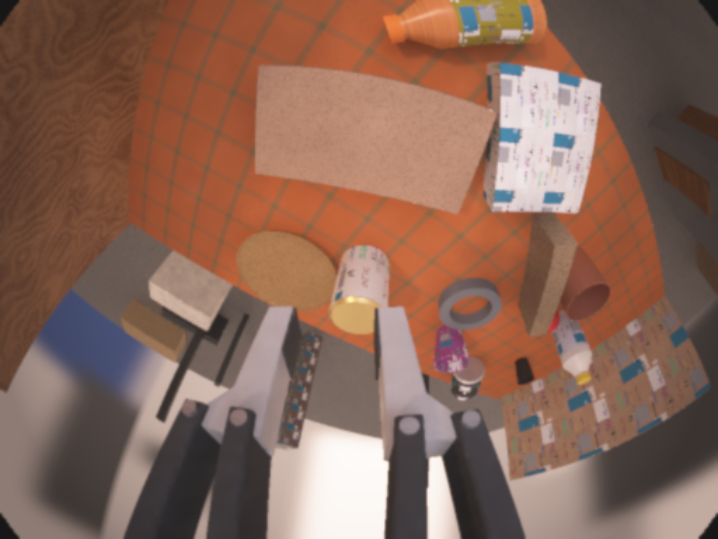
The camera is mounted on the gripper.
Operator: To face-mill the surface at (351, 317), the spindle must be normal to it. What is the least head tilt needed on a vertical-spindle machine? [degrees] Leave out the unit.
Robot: 0
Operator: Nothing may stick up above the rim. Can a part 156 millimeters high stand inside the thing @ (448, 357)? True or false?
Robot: False.
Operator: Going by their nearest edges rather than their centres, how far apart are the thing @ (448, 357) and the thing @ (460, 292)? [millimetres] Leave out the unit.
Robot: 12
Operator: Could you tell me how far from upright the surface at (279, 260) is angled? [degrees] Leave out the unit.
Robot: 90
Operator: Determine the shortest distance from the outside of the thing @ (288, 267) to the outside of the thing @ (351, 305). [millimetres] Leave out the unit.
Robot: 9
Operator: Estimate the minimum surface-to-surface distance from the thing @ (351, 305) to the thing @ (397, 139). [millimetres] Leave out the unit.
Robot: 107
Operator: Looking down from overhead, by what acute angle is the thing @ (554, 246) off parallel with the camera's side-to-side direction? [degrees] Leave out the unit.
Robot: 74
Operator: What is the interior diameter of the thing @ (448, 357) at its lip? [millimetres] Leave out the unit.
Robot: 65
